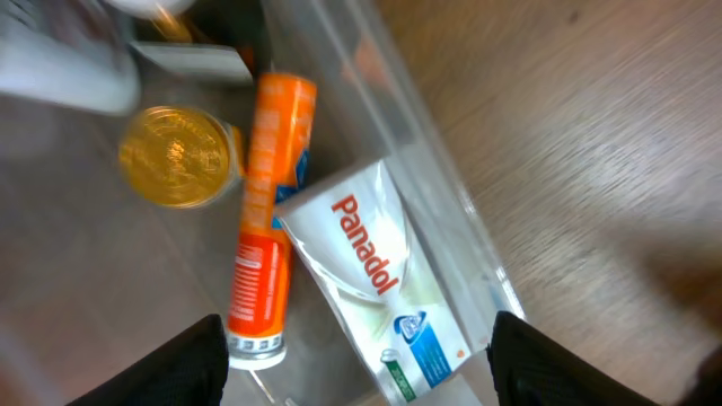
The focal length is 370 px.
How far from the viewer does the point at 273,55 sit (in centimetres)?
19.5

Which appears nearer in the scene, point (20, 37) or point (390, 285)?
point (20, 37)

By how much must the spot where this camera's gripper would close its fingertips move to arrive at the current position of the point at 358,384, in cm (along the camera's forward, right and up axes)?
(12.5, -0.2, -7.5)

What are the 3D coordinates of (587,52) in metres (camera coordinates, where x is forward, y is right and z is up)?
(0.216, 0.134, 0.090)

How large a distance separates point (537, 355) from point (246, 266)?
5.29 inches

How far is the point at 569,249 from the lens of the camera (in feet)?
0.748

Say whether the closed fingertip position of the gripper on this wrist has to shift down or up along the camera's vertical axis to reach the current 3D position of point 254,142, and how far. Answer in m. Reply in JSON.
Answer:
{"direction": "up", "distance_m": 0.062}

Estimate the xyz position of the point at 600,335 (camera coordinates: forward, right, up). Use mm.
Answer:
(237, 156, -86)

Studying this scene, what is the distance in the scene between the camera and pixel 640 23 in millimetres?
218

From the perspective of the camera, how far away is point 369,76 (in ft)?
0.665

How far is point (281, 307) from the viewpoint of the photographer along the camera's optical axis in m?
0.182

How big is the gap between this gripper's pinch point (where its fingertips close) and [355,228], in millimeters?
69

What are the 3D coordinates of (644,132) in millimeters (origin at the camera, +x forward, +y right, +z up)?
(226, 176, 44)

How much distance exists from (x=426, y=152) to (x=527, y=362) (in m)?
0.149

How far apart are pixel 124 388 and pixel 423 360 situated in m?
0.143

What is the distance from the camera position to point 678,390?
9.79 inches

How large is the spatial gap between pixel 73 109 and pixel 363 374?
0.708ft

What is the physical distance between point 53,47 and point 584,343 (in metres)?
0.311

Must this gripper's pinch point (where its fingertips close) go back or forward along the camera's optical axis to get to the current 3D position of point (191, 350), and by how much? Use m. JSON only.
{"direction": "back", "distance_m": 0.020}

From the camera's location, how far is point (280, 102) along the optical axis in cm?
16.8

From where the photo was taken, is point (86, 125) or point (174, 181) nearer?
point (174, 181)

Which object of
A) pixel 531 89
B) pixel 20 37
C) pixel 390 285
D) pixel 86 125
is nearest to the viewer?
pixel 20 37

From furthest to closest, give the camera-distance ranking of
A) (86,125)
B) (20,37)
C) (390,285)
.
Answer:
(86,125) → (390,285) → (20,37)

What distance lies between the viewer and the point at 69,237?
19.3cm

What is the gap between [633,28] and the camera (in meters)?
0.218

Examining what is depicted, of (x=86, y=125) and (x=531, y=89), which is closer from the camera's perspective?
(x=86, y=125)

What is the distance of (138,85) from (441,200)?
6.87 inches
